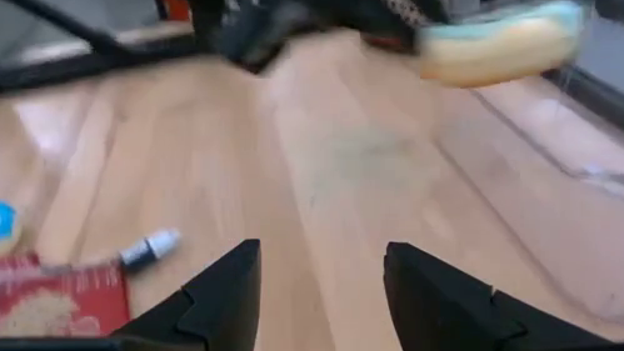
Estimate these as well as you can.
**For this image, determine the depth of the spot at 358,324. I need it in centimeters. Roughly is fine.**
roughly 26cm

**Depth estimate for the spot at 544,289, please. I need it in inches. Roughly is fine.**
roughly 11in

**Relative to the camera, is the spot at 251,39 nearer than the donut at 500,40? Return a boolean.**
false

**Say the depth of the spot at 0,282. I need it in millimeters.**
roughly 274mm

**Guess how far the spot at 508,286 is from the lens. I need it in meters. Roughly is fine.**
roughly 0.27m

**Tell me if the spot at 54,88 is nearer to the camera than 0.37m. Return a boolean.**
false

